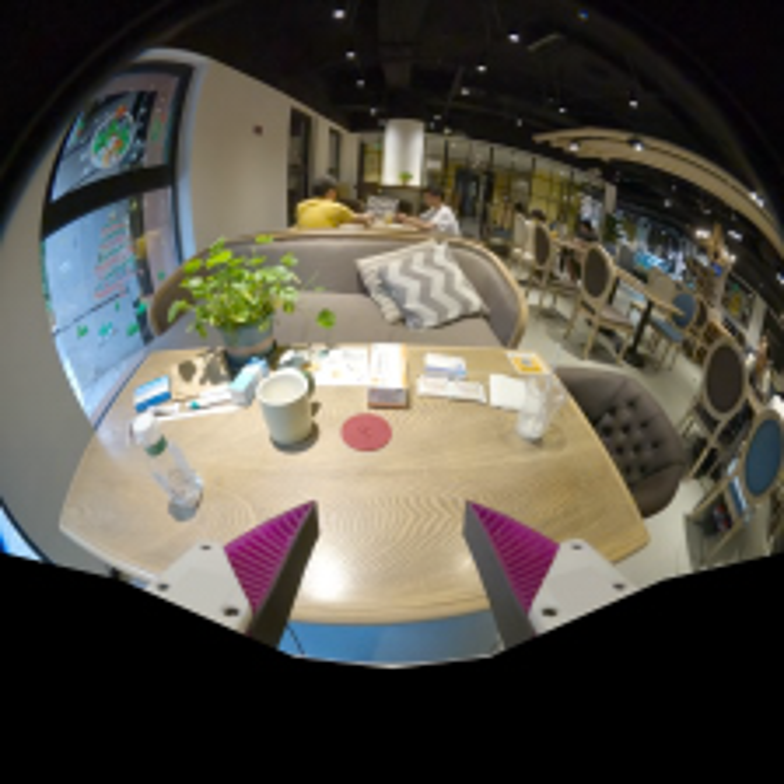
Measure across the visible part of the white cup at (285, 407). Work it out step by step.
Real size ≈ 13.1 cm
Endpoints: (285, 369), (285, 446)
Size in pixels = 446 − 369 = 77 px
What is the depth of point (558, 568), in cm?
8.1
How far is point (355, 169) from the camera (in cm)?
474.3
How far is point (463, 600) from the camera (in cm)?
31.1
